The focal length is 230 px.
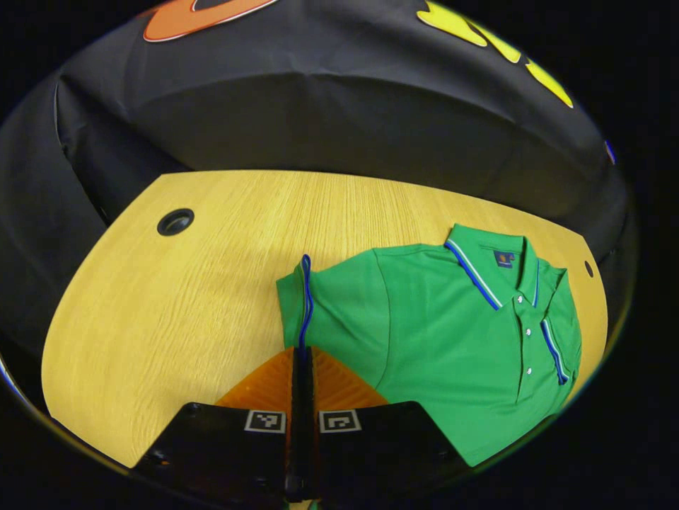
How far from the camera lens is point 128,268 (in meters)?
0.174

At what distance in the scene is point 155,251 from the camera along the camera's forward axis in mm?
197

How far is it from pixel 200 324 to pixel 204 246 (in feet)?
0.332

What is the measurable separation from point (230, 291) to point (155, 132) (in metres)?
0.348

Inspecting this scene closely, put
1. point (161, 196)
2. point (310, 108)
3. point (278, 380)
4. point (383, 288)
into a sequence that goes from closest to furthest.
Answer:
point (278, 380) → point (383, 288) → point (310, 108) → point (161, 196)

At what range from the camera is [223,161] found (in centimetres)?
31.0

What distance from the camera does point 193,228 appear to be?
0.229 meters

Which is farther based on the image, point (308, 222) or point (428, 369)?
point (308, 222)

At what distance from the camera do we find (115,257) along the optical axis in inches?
7.04

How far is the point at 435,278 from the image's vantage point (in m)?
0.212

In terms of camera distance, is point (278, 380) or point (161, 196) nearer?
point (278, 380)

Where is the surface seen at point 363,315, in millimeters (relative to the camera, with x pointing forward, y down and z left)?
(179, 56, -21)

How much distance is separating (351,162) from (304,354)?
0.300 metres

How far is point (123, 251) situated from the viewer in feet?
0.617

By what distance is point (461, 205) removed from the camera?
12.58 inches

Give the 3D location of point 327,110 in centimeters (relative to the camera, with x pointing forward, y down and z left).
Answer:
(24.5, -21.8, 0.7)

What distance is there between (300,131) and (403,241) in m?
0.220

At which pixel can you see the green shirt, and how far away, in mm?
(442, 332), 172 mm
